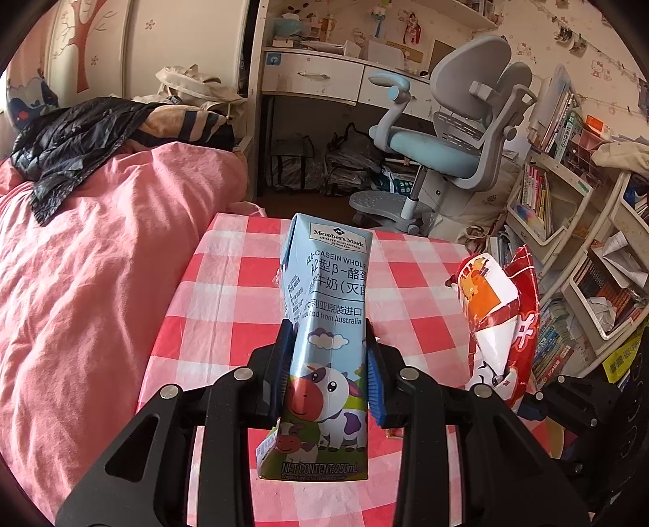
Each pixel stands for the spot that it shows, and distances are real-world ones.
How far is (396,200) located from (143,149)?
1.054m

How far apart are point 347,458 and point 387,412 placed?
0.097 feet

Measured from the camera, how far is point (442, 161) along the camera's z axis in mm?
621

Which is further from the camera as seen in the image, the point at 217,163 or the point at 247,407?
the point at 217,163

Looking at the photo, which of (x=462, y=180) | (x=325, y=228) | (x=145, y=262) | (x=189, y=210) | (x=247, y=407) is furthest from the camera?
(x=462, y=180)

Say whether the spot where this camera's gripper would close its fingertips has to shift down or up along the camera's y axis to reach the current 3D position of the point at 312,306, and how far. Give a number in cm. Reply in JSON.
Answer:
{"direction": "up", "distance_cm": 1.8}

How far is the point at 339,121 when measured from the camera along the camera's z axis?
140.5 centimetres

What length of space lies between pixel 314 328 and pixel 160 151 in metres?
0.543

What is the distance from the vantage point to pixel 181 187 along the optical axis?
0.387 metres

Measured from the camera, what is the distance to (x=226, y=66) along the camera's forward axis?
706 mm

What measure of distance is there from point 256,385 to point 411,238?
43.3 centimetres

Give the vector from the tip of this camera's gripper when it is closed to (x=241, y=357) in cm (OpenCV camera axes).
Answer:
(-8.6, 6.4, 11.2)

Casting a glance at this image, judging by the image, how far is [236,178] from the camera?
52.7cm

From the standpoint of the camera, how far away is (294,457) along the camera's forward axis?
0.069 meters

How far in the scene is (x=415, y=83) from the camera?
33.33 inches

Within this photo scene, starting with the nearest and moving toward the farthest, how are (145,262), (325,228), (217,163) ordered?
(325,228) → (145,262) → (217,163)

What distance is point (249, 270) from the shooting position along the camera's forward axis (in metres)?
0.334

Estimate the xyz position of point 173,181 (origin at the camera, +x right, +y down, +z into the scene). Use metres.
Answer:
(-0.276, -0.152, 0.388)

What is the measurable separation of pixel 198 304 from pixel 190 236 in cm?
13.5

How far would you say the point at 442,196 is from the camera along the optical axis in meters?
1.062

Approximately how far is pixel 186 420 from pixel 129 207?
38.5 cm

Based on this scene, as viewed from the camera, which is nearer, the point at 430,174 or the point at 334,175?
the point at 430,174

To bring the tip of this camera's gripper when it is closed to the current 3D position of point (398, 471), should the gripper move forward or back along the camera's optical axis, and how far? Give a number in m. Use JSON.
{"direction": "forward", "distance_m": 0.041}

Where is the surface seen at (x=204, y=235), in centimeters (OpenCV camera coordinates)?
(-18.9, -4.5, 36.8)

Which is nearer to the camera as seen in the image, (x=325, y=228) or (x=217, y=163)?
(x=325, y=228)

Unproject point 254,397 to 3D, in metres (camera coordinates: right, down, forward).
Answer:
(-0.022, 0.044, 0.072)

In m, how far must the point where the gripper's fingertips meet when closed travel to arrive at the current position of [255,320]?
0.172
